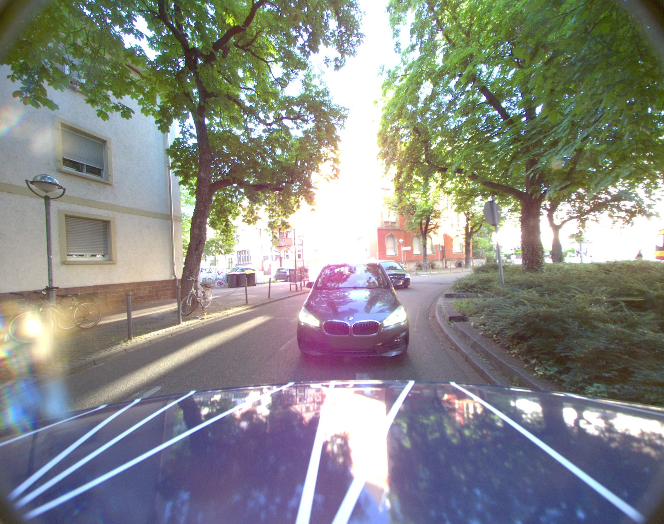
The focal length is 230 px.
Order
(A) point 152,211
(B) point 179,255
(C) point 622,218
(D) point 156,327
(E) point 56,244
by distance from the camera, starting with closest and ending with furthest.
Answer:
(D) point 156,327
(E) point 56,244
(A) point 152,211
(B) point 179,255
(C) point 622,218

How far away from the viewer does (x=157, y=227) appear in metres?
10.4

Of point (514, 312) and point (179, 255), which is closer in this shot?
point (514, 312)

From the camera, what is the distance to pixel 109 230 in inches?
347

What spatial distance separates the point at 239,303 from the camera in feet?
33.8

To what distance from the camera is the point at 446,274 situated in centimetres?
2298

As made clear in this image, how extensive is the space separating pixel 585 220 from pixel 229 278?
78.7 ft

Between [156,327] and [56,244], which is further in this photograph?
[56,244]

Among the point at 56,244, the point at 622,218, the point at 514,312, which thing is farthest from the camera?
the point at 622,218

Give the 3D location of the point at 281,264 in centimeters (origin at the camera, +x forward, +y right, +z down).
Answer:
(4374, -962, -6)

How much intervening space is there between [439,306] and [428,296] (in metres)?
2.64

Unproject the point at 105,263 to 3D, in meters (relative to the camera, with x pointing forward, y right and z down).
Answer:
(8.80, -8.61, -0.04)

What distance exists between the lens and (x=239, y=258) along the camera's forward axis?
155 feet

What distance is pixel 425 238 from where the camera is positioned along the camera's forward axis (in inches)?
1018

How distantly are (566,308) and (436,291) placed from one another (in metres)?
8.70

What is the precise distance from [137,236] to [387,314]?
11048 millimetres

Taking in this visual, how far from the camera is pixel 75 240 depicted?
8002mm

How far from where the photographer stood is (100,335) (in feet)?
19.5

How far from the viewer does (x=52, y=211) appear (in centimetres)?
735

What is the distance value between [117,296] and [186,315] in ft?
11.7

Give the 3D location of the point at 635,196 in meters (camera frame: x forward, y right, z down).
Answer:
(13.19, 17.07, -3.88)

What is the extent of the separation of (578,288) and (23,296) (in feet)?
45.6

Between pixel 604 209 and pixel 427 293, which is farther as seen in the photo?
pixel 604 209
